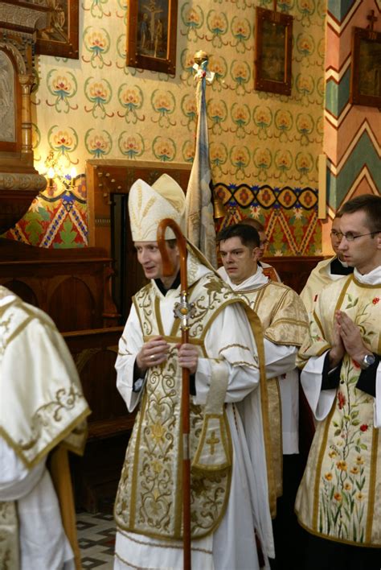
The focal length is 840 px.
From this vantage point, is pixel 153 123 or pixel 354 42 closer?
pixel 153 123

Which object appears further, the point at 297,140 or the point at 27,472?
the point at 297,140

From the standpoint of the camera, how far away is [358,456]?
3447 mm

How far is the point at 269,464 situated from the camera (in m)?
3.65

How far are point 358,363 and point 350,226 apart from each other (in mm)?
557

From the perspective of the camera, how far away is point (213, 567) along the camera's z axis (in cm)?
335

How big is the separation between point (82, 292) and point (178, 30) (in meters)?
2.76

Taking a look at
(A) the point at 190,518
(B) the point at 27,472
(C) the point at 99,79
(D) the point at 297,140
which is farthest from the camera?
(D) the point at 297,140

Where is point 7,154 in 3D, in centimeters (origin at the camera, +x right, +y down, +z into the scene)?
(-135, -96, 617)

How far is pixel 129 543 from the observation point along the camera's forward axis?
3.45 meters

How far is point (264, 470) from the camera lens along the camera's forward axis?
143 inches

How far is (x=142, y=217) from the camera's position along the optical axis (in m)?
3.52

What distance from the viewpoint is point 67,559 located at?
7.75 feet

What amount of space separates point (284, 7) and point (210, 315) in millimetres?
6383

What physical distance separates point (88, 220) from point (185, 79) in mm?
1762

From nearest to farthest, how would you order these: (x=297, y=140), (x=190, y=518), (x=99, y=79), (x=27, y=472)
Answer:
1. (x=27, y=472)
2. (x=190, y=518)
3. (x=99, y=79)
4. (x=297, y=140)

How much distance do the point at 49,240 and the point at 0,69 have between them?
4.92 feet

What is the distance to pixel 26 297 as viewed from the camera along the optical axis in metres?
6.67

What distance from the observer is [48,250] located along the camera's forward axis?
6.84 meters

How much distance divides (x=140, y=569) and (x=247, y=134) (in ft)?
19.8

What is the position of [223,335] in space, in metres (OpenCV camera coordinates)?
(0.14, 0.21, 3.51)

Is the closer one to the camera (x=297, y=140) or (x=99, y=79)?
(x=99, y=79)

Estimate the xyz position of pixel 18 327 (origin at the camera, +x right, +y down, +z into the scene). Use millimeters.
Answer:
(-469, 115, 2283)
